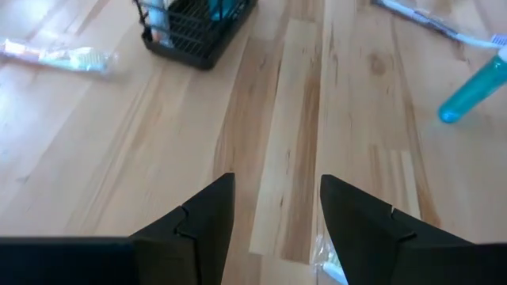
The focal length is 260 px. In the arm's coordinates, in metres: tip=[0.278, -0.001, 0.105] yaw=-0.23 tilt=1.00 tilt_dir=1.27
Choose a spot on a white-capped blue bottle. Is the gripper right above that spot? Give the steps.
White-capped blue bottle: pixel (488, 79)
Going straight down, the gripper lands at: (256, 248)
Offset right in the image ~ 0.191 m
Offset up in the image ~ 0.125 m
Image right, in the arm's axes = (cos(yaw), sin(yaw)) = (cos(-0.23), sin(-0.23)) = (0.974, -0.228)
Image up, in the arm's axes = (-sin(yaw), cos(yaw)) = (0.228, 0.974)
Move = offset right * image right + offset up * image up = 0.191 * (0.974, -0.228) + 0.125 * (0.228, 0.974) = (0.215, 0.078) m
Target = tip + move = (0.278, -0.001) + (0.215, 0.078) = (0.493, 0.077) m
Length of the move = sqrt(0.215**2 + 0.078**2) = 0.229 m
Lined up (within 0.02 m)? 0.229 >= 0.02, so no
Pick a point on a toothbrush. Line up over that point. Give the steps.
Toothbrush: pixel (409, 12)
Going straight down, the gripper lands at: (256, 248)
Offset right in the image ~ 0.199 m
Offset up in the image ~ 0.295 m
Image right, in the arm's axes = (cos(yaw), sin(yaw)) = (cos(-0.23), sin(-0.23)) = (0.974, -0.228)
Image up, in the arm's axes = (-sin(yaw), cos(yaw)) = (0.228, 0.974)
Move = offset right * image right + offset up * image up = 0.199 * (0.974, -0.228) + 0.295 * (0.228, 0.974) = (0.261, 0.242) m
Target = tip + move = (0.278, -0.001) + (0.261, 0.242) = (0.539, 0.241) m
Length of the move = sqrt(0.261**2 + 0.242**2) = 0.356 m
Lined up before moving (within 0.02 m)? 0.356 >= 0.02, so no
